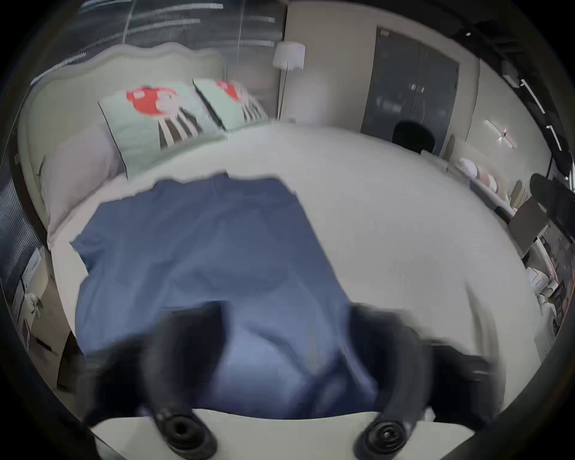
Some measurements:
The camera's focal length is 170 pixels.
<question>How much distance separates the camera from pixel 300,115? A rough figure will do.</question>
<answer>Estimated at 233 cm.</answer>
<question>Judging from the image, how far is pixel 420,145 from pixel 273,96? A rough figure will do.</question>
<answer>Roughly 207 cm.</answer>
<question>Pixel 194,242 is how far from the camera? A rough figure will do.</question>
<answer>That's 20 cm.</answer>
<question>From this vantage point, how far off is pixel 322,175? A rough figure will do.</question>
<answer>That's 38 cm.</answer>
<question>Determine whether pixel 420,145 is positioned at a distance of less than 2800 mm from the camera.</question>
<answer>Yes</answer>
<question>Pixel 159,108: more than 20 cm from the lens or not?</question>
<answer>Yes</answer>
